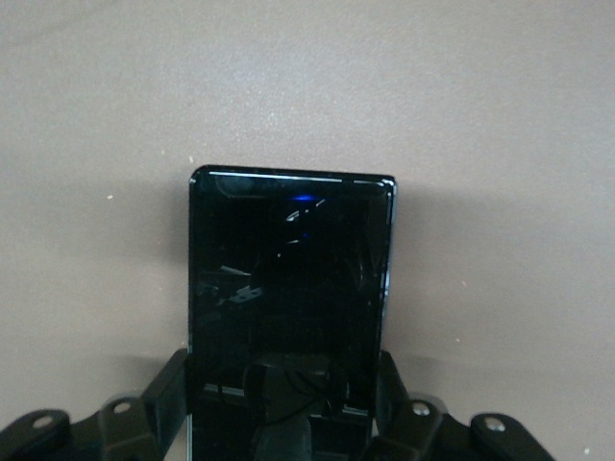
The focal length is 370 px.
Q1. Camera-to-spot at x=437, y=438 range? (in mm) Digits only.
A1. 99

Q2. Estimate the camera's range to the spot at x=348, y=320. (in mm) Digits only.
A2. 130

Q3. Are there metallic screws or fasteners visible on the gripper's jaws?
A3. Yes, round metallic fasteners are visible on the gripper's jaws.

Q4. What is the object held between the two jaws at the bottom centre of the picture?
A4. A black smartphone

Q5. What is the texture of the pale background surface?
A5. The surface has a fine, speckled texture with a few small white specks.

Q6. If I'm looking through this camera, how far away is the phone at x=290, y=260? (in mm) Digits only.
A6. 127

